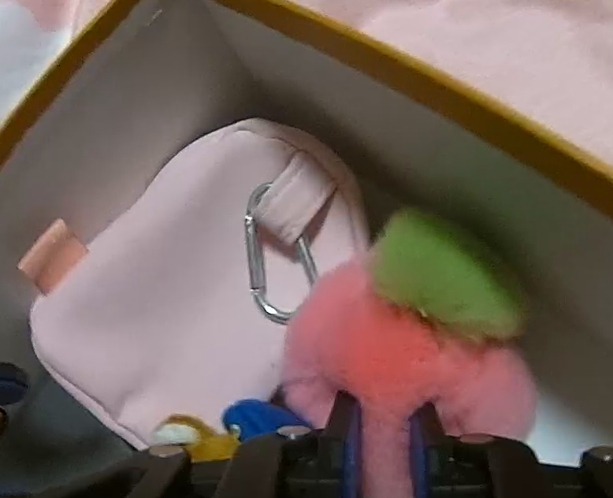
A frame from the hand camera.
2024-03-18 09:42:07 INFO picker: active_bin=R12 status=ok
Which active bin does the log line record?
R12
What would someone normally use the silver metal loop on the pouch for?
It is a carabiner-style clip, normally used to attach something to a bag, strap or belt loop.
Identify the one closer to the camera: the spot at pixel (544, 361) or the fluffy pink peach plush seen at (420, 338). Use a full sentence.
Of the spot at pixel (544, 361) and the fluffy pink peach plush seen at (420, 338), the shallower in depth is the fluffy pink peach plush seen at (420, 338).
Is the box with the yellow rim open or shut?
Open at the top
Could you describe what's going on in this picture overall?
A dark gripper is reaching into a box with yellow edges and a pale interior, with its fingers at a fluffy pink plush that has a green leaf-like top. Beside the plush lies a pale pink pouch with a metal clip, and a small yellow, white and blue item is partly hidden near the bottom. Pale pink fabric or a similar surface shows outside the box.
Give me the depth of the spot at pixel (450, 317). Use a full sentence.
Relative to the camera, the spot at pixel (450, 317) sits at a depth of 0.145 m.
